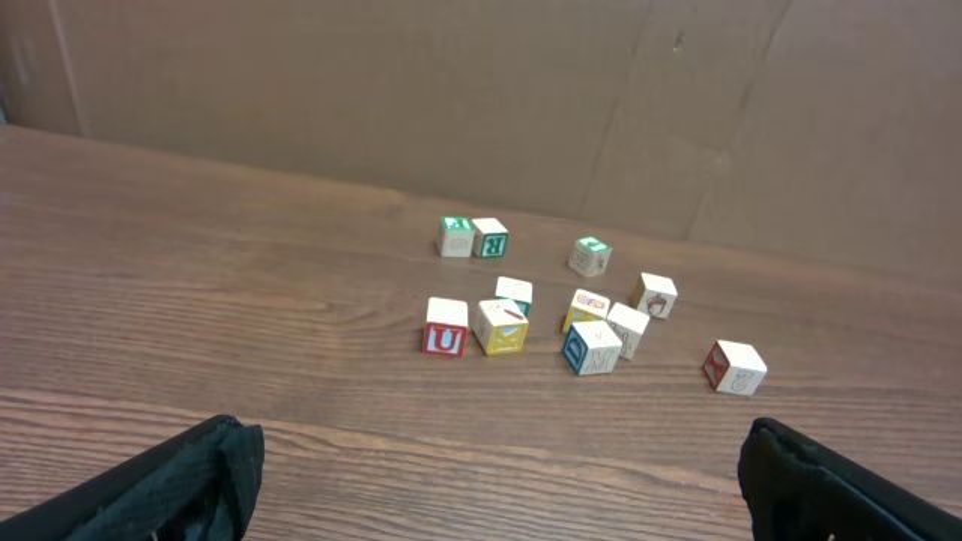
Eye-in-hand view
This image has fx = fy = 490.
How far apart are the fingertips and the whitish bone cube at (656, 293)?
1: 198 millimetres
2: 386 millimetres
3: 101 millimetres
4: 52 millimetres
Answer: 2
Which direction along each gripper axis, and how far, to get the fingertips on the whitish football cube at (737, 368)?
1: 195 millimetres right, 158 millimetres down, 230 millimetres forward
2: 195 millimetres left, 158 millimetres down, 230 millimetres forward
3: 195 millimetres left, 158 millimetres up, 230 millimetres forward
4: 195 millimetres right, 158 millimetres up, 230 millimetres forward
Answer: 1
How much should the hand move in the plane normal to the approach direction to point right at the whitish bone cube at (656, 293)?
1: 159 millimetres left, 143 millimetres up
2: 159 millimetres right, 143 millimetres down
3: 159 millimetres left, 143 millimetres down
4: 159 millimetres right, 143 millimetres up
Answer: 2
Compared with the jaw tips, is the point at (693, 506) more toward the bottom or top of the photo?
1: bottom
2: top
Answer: 1
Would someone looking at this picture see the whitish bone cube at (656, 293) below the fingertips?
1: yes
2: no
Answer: 2
